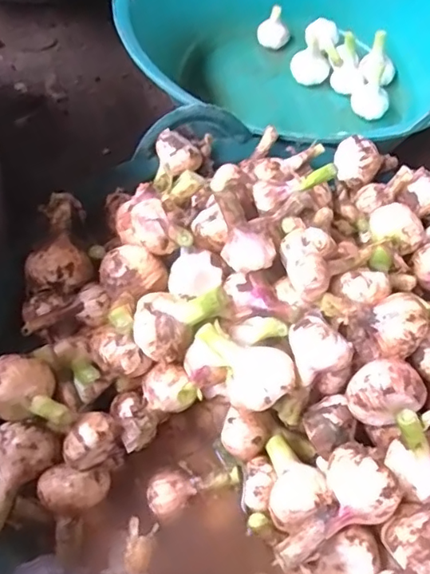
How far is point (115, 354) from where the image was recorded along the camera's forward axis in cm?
46.8

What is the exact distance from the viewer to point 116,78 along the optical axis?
99.8 cm

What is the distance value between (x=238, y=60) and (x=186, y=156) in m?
0.477

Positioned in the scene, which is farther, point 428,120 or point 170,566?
point 428,120

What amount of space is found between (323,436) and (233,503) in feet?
0.349

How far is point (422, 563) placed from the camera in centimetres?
38.3

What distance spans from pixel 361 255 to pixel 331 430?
15.2cm

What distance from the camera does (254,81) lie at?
955 millimetres

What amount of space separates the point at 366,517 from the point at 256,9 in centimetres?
90.0

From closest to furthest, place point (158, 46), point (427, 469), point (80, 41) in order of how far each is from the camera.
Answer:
point (427, 469) < point (158, 46) < point (80, 41)

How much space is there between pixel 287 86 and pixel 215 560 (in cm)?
75.1

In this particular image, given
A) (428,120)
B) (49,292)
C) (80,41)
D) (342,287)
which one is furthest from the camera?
(80,41)

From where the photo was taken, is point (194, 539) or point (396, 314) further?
point (194, 539)

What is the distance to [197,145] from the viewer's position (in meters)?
0.627

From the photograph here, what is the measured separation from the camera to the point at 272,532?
453mm

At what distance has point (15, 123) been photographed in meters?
0.913

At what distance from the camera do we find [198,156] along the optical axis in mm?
604

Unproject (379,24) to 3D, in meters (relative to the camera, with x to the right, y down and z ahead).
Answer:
(0.294, -0.469, 0.948)

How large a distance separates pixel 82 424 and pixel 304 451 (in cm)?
19.7

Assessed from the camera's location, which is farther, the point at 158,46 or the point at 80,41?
the point at 80,41

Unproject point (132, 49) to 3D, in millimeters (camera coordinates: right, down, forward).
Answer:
(-111, -324, 751)

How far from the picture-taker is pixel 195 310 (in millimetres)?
460

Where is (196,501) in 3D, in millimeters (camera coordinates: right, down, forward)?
(-15, 188, 488)
